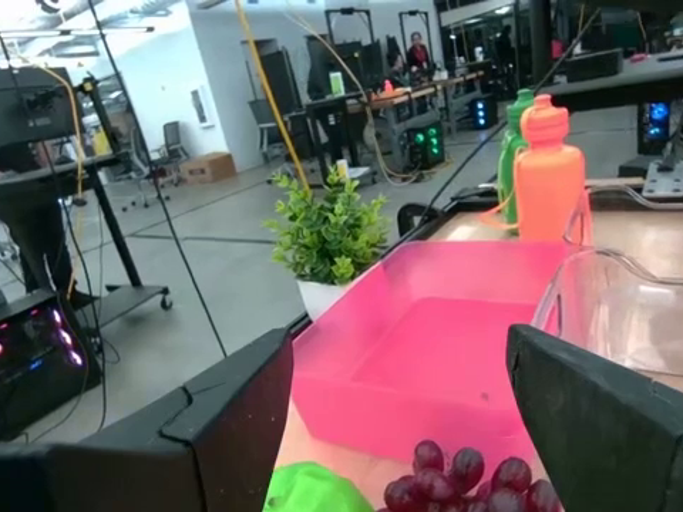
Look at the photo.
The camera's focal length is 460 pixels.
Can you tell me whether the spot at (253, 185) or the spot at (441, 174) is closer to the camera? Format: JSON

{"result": "spot at (441, 174)"}

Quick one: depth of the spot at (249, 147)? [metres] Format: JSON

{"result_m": 5.98}

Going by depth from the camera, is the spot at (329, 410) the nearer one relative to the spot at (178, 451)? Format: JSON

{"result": false}

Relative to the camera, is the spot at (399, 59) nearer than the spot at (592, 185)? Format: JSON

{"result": false}

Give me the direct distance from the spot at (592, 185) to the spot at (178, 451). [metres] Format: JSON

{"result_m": 0.81}

